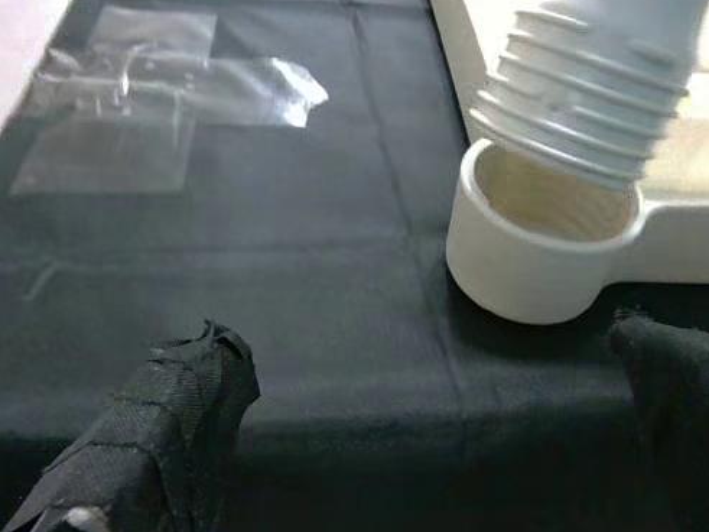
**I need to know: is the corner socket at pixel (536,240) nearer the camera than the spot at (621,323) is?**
no

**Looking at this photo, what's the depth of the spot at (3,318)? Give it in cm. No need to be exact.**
Its depth is about 20 centimetres.

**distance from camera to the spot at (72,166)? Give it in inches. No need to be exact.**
10 inches, roughly.

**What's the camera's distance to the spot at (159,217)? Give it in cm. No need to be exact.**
24 centimetres, roughly.

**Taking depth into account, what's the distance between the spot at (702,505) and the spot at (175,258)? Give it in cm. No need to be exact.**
Roughly 19 centimetres.

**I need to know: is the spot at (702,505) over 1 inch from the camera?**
yes

